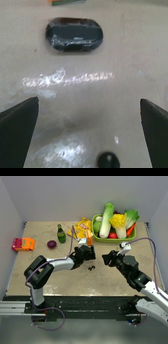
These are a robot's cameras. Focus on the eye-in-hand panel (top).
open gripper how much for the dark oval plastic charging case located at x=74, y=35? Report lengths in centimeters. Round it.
roughly 4 cm

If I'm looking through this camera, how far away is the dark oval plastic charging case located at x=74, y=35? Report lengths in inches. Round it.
7 in or so.

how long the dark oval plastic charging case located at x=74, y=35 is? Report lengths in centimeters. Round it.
Approximately 6 cm.

